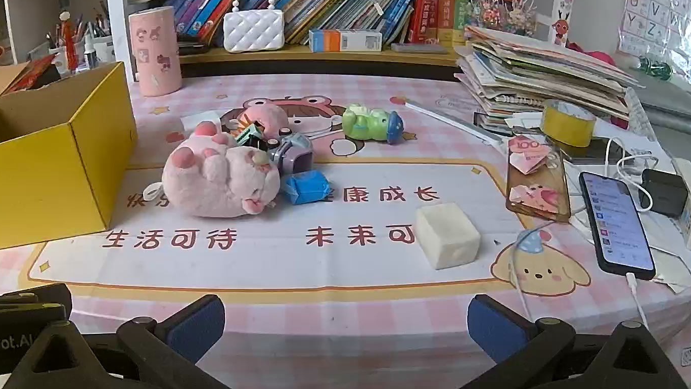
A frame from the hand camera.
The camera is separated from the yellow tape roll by 47.5 cm.
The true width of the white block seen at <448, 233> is 5.4 cm.
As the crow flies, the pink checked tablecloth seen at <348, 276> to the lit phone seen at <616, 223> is 30.7 cm.
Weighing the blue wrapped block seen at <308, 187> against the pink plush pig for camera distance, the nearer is the pink plush pig.
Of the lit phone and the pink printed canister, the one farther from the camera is the pink printed canister.
